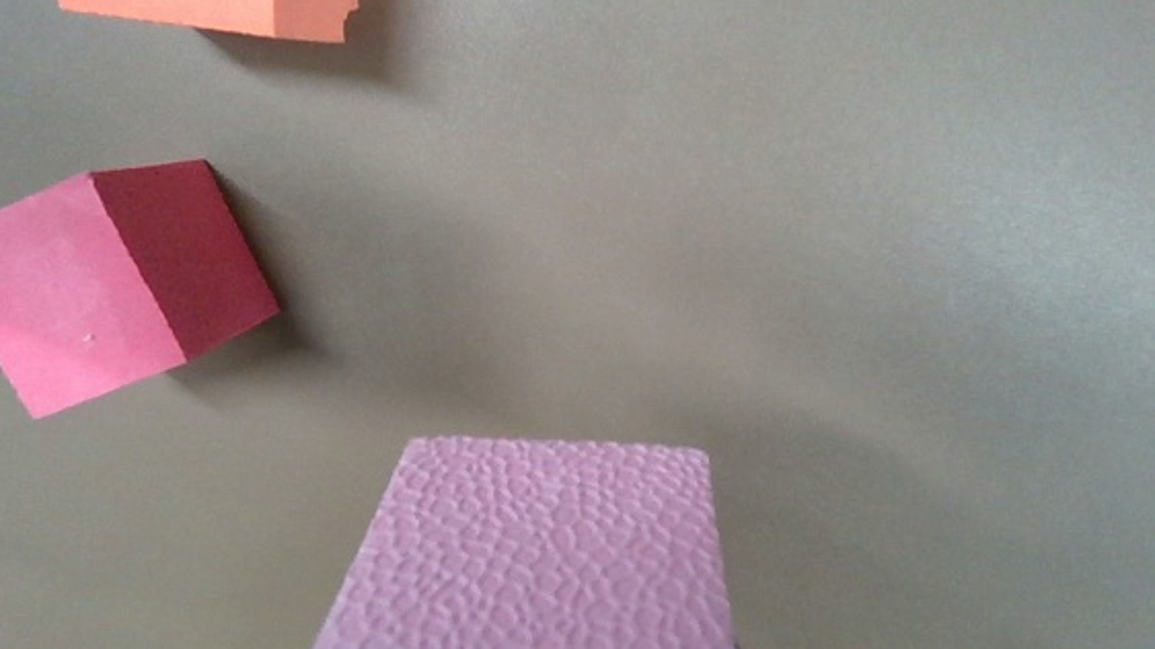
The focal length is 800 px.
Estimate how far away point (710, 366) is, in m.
0.284
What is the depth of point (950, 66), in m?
0.246
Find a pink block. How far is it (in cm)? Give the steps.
Position in the image: (109, 278)
Edges: (60, 183), (146, 376)
Size in the image = √((146 − 60)² + (376 − 183)²) = 211 px
Actual size ≈ 5.9 cm
Distance from the camera = focal length × actual size / size in the image = 800 × 5.9 / 211 = 22.4 cm
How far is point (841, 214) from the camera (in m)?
0.263
